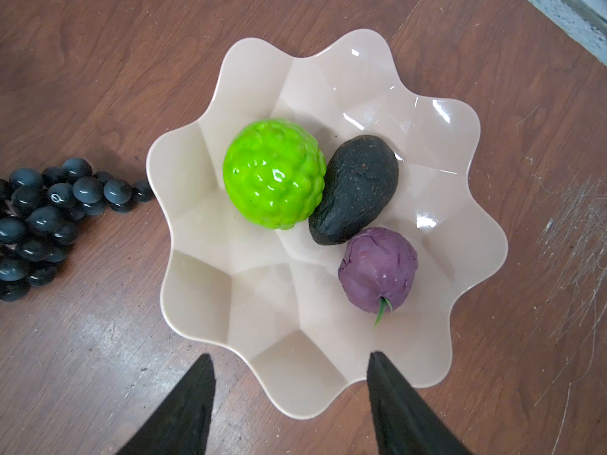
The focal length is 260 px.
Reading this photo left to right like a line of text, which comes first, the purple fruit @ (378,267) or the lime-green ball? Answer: the lime-green ball
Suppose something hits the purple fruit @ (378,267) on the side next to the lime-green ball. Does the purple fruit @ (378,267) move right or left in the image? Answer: right
